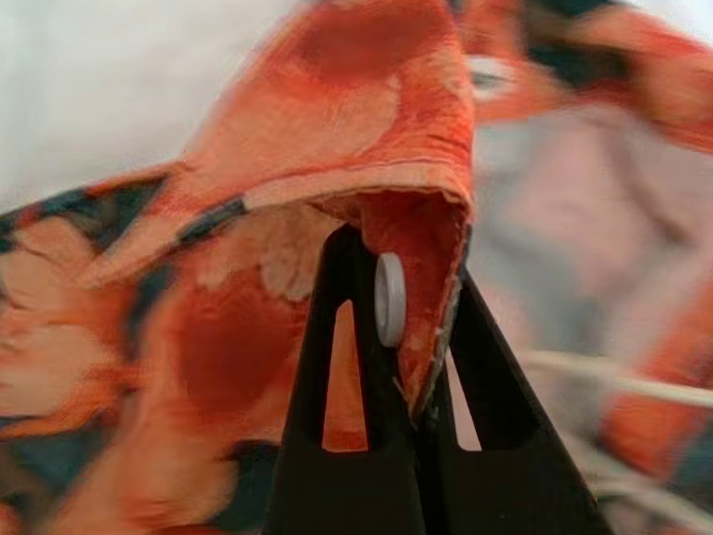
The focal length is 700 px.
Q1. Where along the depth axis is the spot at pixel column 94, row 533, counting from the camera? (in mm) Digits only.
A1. 226

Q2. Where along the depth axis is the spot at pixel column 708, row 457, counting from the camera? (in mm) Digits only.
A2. 298

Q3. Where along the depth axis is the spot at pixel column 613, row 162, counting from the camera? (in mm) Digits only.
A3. 322

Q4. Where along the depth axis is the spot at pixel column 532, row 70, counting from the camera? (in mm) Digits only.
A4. 310

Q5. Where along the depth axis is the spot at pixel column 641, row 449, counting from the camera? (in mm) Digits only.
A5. 290

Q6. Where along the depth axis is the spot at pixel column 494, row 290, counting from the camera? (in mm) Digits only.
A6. 304

